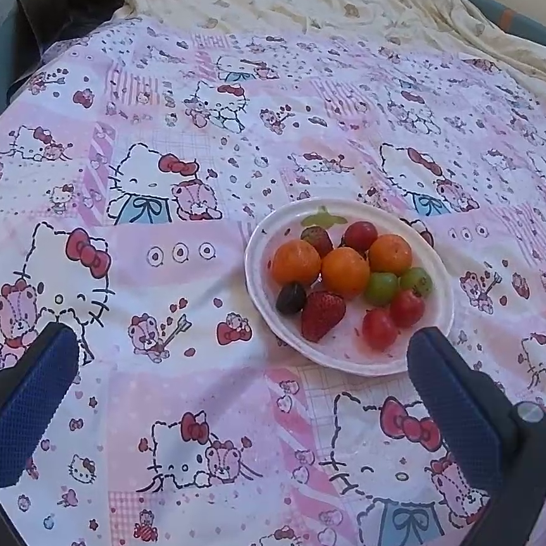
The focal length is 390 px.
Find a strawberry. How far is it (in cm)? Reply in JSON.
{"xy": [325, 308], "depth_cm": 29.9}
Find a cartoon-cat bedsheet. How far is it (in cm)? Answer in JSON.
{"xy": [202, 459], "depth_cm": 21.4}
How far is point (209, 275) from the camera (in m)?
0.324
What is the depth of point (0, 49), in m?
0.419
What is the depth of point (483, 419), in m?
0.062
